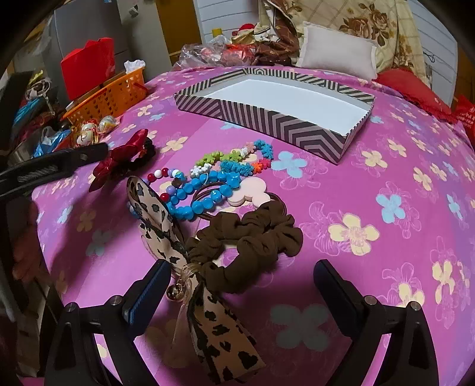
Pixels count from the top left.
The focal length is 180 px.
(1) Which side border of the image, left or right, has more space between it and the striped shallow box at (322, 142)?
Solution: left
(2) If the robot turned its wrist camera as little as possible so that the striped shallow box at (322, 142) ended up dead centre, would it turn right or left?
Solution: right
